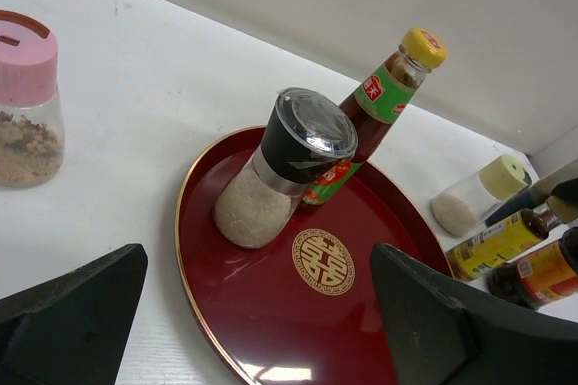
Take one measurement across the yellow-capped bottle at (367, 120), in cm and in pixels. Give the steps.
Actual size ≈ 4.3 cm
Edges: (343, 102), (385, 134)
Apparent size = √((385 − 343)² + (134 − 102)²) = 53 px
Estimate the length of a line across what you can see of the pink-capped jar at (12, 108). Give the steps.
Actual size ≈ 11.5 cm
Edges: (11, 11), (13, 186)
Apparent size = √((13 − 11)² + (186 − 11)²) = 175 px
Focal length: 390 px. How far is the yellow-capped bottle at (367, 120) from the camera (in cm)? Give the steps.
Distance from the camera = focal length × actual size ÷ apparent size = 390 × 4.3 ÷ 53 = 31.6 cm
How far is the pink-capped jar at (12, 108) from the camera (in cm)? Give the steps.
Distance from the camera = focal length × actual size ÷ apparent size = 390 × 11.5 ÷ 175 = 25.6 cm
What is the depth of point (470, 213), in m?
0.478
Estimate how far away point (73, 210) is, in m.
0.291
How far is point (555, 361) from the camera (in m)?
0.054
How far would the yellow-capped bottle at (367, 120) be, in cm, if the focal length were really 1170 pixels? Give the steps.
Distance from the camera = focal length × actual size ÷ apparent size = 1170 × 4.3 ÷ 53 = 94.9 cm
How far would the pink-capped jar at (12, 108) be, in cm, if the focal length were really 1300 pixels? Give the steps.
Distance from the camera = focal length × actual size ÷ apparent size = 1300 × 11.5 ÷ 175 = 85.4 cm
